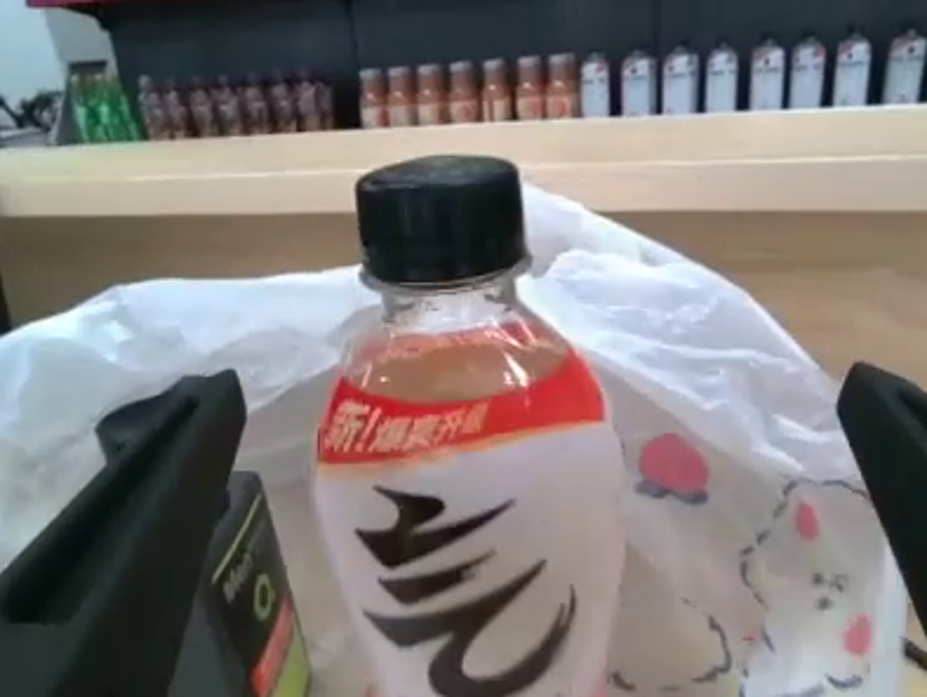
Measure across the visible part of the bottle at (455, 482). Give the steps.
Real span ~ 5.5 cm
Endpoints: (314, 482), (622, 482)
Apparent span = 622 - 314 = 308 px
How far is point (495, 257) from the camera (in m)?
0.13
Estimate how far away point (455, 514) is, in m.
0.13
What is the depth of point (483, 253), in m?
0.13
